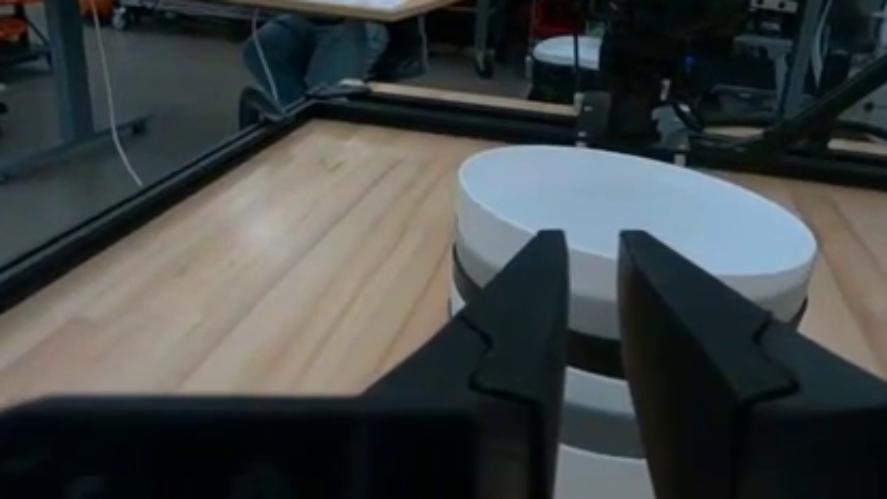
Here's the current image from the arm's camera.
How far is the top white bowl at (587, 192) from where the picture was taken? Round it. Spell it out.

Thirty centimetres

